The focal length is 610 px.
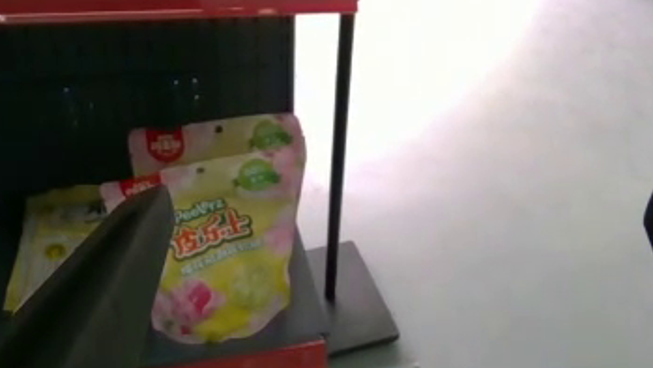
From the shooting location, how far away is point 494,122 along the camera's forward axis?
1.99 m

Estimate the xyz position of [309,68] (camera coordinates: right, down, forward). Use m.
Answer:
(-0.050, -0.393, 2.160)

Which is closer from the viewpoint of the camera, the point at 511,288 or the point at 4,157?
the point at 4,157

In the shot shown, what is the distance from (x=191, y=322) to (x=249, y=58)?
1.097 ft

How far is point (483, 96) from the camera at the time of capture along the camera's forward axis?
6.889 feet

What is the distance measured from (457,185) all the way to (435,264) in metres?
0.32

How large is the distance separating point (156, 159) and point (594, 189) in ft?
4.99

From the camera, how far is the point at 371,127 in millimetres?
1913

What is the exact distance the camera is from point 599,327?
1407 millimetres

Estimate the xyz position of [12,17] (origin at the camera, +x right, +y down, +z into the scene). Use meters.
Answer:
(-0.176, -0.093, 0.366)

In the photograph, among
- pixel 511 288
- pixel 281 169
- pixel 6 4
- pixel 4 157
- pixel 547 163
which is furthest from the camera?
pixel 547 163

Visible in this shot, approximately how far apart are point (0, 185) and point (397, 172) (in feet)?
3.75

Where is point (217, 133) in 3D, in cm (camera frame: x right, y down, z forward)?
(-10.5, -4.9, 62.6)

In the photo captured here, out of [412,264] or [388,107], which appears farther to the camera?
[388,107]

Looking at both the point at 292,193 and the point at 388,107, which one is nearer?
the point at 292,193

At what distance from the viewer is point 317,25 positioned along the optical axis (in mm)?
2377

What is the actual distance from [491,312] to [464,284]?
9.6cm

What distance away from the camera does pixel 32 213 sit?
778 mm

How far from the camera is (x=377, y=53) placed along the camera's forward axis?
225.7 centimetres

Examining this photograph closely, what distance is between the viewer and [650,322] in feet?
4.69

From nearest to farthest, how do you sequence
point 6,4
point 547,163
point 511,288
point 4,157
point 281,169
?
point 6,4
point 281,169
point 4,157
point 511,288
point 547,163

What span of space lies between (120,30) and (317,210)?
3.286ft

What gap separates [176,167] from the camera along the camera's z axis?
0.56 m
